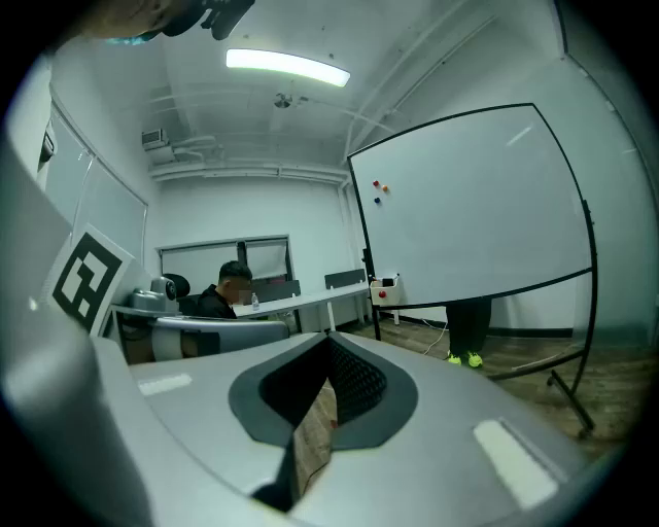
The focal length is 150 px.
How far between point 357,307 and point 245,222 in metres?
2.390

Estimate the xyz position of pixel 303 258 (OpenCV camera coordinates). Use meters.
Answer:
(-0.449, -0.007, 2.563)

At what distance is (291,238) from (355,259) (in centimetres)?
125.8

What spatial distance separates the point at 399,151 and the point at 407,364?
36.12 inches

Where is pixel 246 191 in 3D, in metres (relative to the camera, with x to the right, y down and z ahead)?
(-1.356, -1.093, 2.237)

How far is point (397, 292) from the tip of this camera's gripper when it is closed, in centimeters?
62.9

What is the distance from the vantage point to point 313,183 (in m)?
2.750

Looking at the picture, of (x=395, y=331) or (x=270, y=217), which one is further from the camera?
(x=270, y=217)

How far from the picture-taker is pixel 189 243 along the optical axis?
183.8 cm

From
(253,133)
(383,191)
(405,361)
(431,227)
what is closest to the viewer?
(405,361)

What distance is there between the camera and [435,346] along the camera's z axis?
1456 millimetres

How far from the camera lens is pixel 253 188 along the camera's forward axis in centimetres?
228.7

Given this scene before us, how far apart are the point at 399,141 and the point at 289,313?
270.9 cm

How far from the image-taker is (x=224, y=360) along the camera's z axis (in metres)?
0.059

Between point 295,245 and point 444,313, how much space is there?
2.465m

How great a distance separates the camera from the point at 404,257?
0.693 metres

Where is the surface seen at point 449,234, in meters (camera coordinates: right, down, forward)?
(0.518, -0.109, 0.577)

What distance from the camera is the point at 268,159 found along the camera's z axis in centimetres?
211.0

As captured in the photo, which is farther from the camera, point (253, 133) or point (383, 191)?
point (253, 133)

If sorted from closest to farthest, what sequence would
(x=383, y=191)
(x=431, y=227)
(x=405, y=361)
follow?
(x=405, y=361), (x=431, y=227), (x=383, y=191)

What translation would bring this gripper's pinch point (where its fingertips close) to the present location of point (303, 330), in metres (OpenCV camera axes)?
(-0.451, 1.165, 2.378)

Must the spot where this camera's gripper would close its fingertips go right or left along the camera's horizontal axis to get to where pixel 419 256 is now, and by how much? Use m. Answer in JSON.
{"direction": "right", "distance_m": 0.413}

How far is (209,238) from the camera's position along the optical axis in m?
1.979

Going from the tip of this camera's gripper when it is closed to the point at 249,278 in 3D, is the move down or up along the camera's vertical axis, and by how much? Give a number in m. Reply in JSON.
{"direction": "down", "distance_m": 0.069}

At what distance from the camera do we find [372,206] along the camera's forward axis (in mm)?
771

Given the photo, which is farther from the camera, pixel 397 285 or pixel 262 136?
pixel 262 136

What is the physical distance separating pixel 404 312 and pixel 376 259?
2.126 metres
